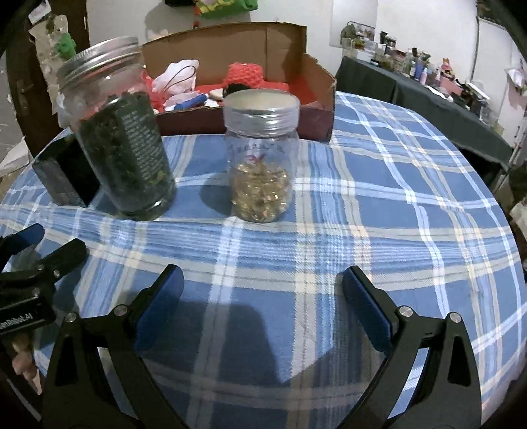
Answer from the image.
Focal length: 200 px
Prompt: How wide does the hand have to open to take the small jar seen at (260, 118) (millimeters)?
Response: 40

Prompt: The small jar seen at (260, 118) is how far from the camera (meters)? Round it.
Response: 0.09

